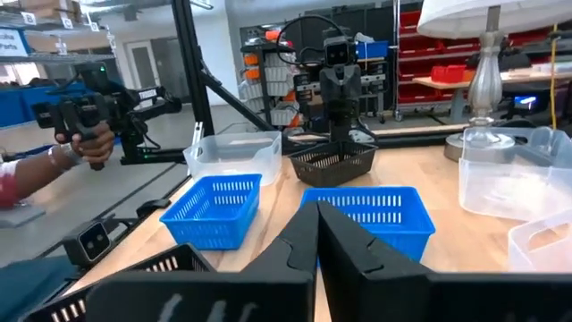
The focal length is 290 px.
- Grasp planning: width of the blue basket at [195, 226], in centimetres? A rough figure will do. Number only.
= 13
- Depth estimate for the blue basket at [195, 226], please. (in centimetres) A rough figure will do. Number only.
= 37
